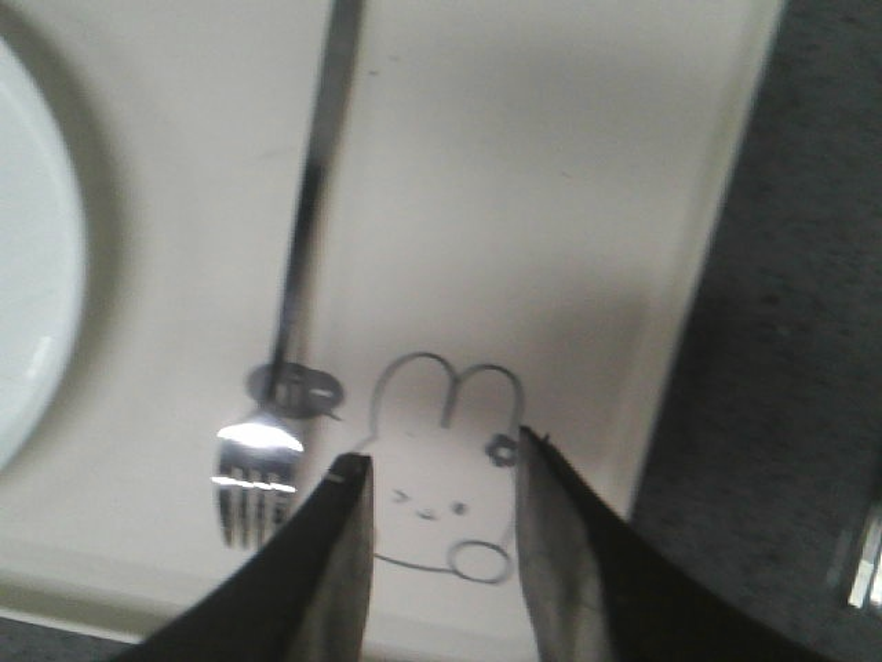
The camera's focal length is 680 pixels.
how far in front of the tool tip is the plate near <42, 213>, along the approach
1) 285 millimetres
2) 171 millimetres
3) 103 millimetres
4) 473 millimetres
3
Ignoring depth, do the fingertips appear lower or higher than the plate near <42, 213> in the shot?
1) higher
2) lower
2
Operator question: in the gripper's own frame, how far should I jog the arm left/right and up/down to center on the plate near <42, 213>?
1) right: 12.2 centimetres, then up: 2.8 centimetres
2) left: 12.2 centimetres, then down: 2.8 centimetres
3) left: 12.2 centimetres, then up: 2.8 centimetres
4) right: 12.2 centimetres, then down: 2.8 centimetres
3
